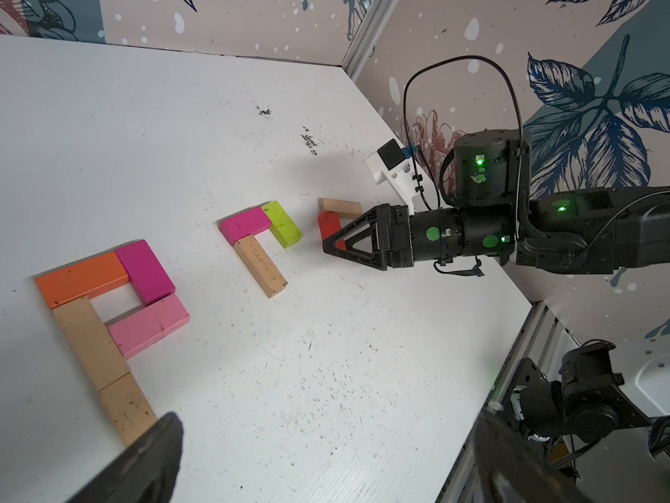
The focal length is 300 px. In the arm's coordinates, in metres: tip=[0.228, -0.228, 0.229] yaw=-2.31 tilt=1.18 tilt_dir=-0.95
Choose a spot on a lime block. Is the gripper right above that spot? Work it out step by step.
Lime block: pixel (281, 223)
Going straight down, the gripper lands at: (207, 470)
Gap right in the image ≈ 0.032 m
Gap up in the image ≈ 0.258 m
Image right, in the arm's axes = (cos(yaw), sin(yaw)) = (cos(-2.31), sin(-2.31)) = (-0.674, -0.739)
Image up, in the arm's axes = (-sin(yaw), cos(yaw)) = (0.739, -0.674)
Move = gap right × image right + gap up × image up = 0.032 × (-0.674, -0.739) + 0.258 × (0.739, -0.674) = (0.169, -0.198) m
Goal = tip + move = (0.228, -0.228) + (0.169, -0.198) = (0.397, -0.426) m
Distance to move = √(0.169² + (-0.198)²) = 0.260 m
Lined up (within 0.02 m)? 0.260 ≥ 0.02, so no
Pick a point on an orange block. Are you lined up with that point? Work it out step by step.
Orange block: pixel (83, 279)
Going straight down, the gripper lands at: (207, 470)
Gap right in the image ≈ -0.139 m
Gap up in the image ≈ 0.126 m
Image right, in the arm's axes = (cos(yaw), sin(yaw)) = (cos(-2.31), sin(-2.31)) = (-0.674, -0.739)
Image up, in the arm's axes = (-sin(yaw), cos(yaw)) = (0.739, -0.674)
Move = gap right × image right + gap up × image up = -0.139 × (-0.674, -0.739) + 0.126 × (0.739, -0.674) = (0.187, 0.018) m
Goal = tip + move = (0.228, -0.228) + (0.187, 0.018) = (0.415, -0.210) m
Distance to move = √(0.187² + 0.018²) = 0.188 m
Lined up (within 0.02 m)? 0.188 ≥ 0.02, so no
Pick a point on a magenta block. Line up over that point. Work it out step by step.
Magenta block: pixel (144, 272)
Going straight down, the gripper lands at: (207, 470)
Gap right in the image ≈ -0.097 m
Gap up in the image ≈ 0.146 m
Image right, in the arm's axes = (cos(yaw), sin(yaw)) = (cos(-2.31), sin(-2.31)) = (-0.674, -0.739)
Image up, in the arm's axes = (-sin(yaw), cos(yaw)) = (0.739, -0.674)
Move = gap right × image right + gap up × image up = -0.097 × (-0.674, -0.739) + 0.146 × (0.739, -0.674) = (0.173, -0.027) m
Goal = tip + move = (0.228, -0.228) + (0.173, -0.027) = (0.401, -0.255) m
Distance to move = √(0.173² + (-0.027)²) = 0.175 m
Lined up already (within 0.02 m)? 0.175 ≥ 0.02, so no
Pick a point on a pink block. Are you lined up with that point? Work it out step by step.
Pink block: pixel (150, 324)
Going straight down, the gripper lands at: (207, 470)
Gap right in the image ≈ -0.077 m
Gap up in the image ≈ 0.100 m
Image right, in the arm's axes = (cos(yaw), sin(yaw)) = (cos(-2.31), sin(-2.31)) = (-0.674, -0.739)
Image up, in the arm's axes = (-sin(yaw), cos(yaw)) = (0.739, -0.674)
Move = gap right × image right + gap up × image up = -0.077 × (-0.674, -0.739) + 0.100 × (0.739, -0.674) = (0.126, -0.010) m
Goal = tip + move = (0.228, -0.228) + (0.126, -0.010) = (0.354, -0.238) m
Distance to move = √(0.126² + (-0.010)²) = 0.126 m
Lined up (within 0.02 m)? 0.126 ≥ 0.02, so no
